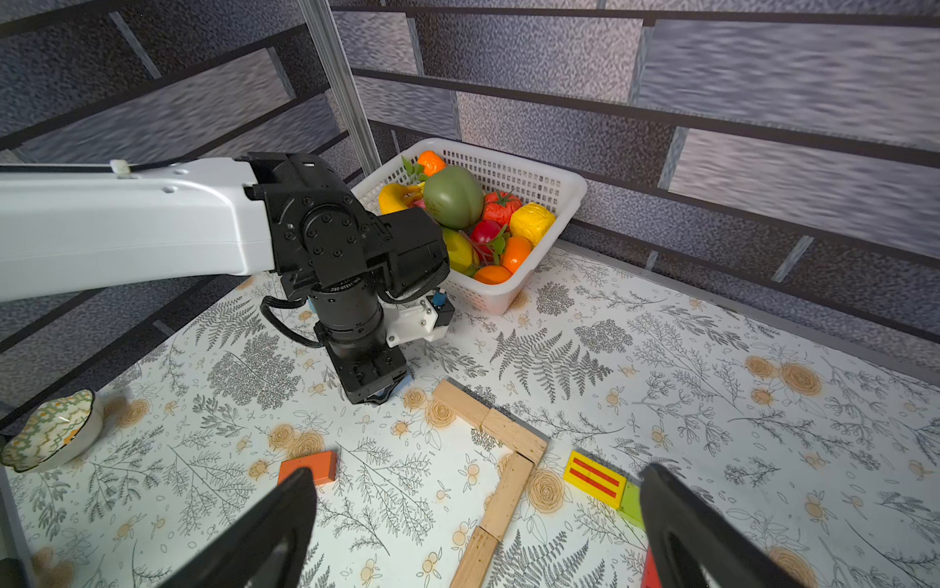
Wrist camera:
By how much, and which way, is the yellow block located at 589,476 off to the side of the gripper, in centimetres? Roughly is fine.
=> 12 right
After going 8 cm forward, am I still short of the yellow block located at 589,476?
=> Yes.
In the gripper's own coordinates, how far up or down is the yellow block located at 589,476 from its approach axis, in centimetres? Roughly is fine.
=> 22 down
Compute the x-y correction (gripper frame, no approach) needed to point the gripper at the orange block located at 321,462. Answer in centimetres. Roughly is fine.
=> 18 left, 24 down
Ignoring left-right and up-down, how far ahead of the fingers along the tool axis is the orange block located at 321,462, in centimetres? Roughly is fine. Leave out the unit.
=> 20
